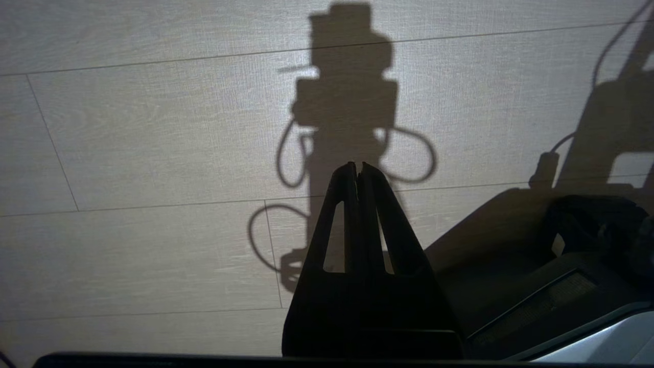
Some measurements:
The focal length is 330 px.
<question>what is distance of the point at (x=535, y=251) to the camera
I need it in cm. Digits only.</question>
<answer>50</answer>
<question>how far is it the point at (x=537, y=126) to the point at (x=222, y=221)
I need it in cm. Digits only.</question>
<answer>46</answer>
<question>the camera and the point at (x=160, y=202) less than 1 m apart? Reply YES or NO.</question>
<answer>YES.</answer>
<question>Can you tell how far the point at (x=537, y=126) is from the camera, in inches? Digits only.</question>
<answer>17</answer>
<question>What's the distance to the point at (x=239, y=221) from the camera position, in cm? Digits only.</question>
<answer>50</answer>
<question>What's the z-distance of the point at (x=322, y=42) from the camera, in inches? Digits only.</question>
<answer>16</answer>
